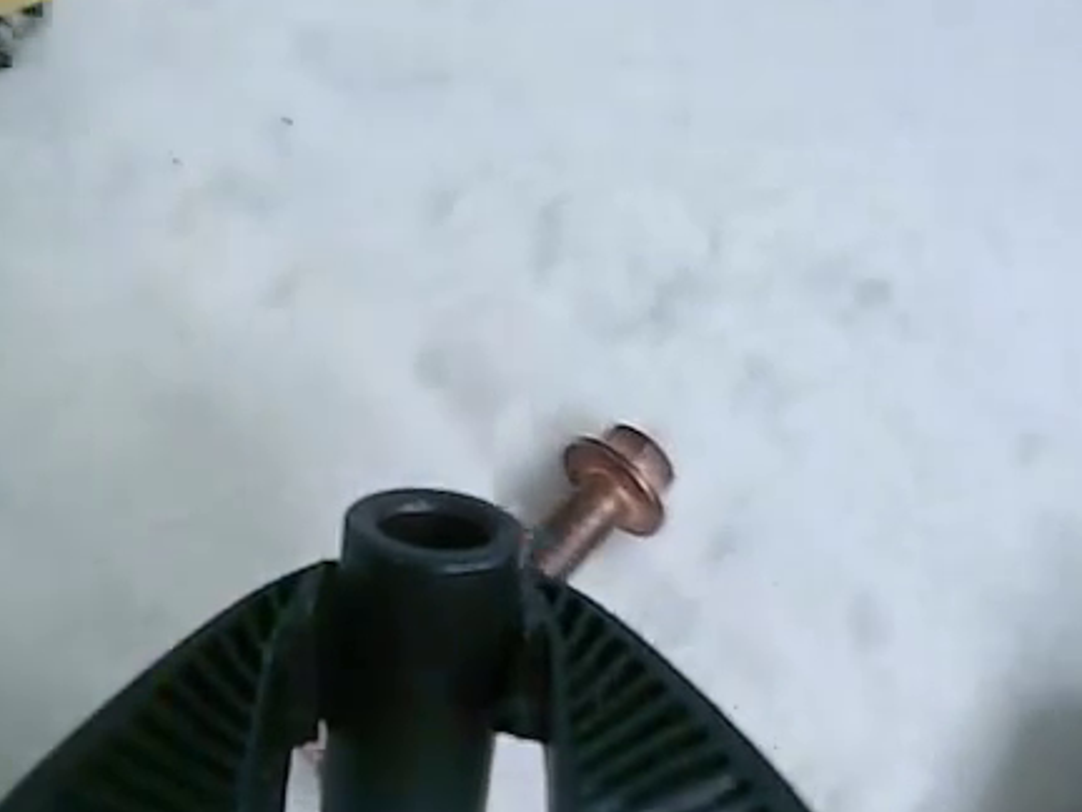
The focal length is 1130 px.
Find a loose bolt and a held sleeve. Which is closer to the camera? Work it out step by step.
Loose bolt: at (609, 489), depth: about 18.7 cm
Held sleeve: at (409, 692), depth: about 12.2 cm
Compare the depths: 12.2 < 18.7
Answer: held sleeve
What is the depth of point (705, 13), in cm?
24.9
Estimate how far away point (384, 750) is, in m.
0.124
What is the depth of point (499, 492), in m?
0.193
